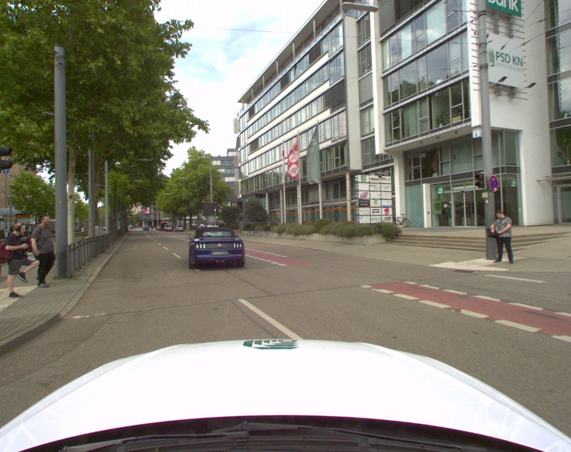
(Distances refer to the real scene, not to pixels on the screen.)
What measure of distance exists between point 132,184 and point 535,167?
51808 mm

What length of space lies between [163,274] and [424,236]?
1425cm

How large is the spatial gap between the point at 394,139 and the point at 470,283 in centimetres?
2228

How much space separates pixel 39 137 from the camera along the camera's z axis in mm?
9401

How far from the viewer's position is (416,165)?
30.5 m

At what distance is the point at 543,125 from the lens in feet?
77.6

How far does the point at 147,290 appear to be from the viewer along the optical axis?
7.68 metres

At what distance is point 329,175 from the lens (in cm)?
3762

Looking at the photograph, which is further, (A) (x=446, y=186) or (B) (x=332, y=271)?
(A) (x=446, y=186)

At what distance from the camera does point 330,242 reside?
22747 mm

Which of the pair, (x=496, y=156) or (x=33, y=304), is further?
(x=496, y=156)

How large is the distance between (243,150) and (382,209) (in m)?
47.3

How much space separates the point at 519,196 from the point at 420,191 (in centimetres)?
709

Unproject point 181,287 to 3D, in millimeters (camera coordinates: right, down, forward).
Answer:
(-2525, 1460, 7863)

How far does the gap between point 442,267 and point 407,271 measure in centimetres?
175

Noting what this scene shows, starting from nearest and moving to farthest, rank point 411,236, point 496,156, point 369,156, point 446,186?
point 411,236
point 496,156
point 446,186
point 369,156

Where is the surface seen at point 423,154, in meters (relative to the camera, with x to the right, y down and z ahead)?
(12.60, -6.56, 31.08)

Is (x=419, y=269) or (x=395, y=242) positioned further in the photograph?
(x=395, y=242)

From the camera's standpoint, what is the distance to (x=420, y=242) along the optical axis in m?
18.0

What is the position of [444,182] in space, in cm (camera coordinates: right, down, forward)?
(1244, -339, 2689)

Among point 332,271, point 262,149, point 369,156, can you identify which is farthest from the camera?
point 262,149

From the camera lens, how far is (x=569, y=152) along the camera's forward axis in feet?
78.1

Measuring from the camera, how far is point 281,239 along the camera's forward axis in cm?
2840
